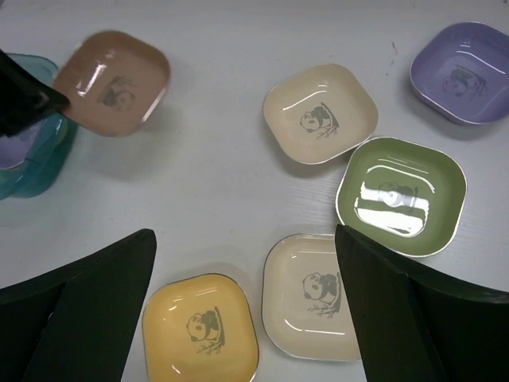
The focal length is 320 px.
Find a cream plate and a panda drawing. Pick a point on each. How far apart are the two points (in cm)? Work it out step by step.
Cream plate: at (308, 322), depth ≈ 39.5 cm
Panda drawing: at (322, 288), depth ≈ 40.4 cm
Difference across the image ≈ 4.5 cm
Depth difference = 40.4 − 39.5 = 0.9 cm
Distance = √(difference across the image² + depth difference²) = √(4.5² + 0.9²) = 4.6 cm
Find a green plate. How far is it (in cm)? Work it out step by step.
Pixel: (402, 192)
Opposite edges: (344, 177), (459, 216)
Span in pixels = √((459 − 344)² + (216 − 177)²) = 121 px
Physical span ≈ 14.4 cm
Depth = focal length × physical span ÷ span in pixels = 320 × 14.4 ÷ 121 = 38.1 cm
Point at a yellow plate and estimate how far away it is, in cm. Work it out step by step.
Pixel: (199, 330)
Opposite edges: (143, 327), (253, 327)
Span in pixels = 253 − 143 = 110 px
Physical span ≈ 14.2 cm
Depth = focal length × physical span ÷ span in pixels = 320 × 14.2 ÷ 110 = 41.3 cm
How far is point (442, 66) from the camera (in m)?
0.455
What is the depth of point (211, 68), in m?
0.537
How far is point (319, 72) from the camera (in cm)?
47.9
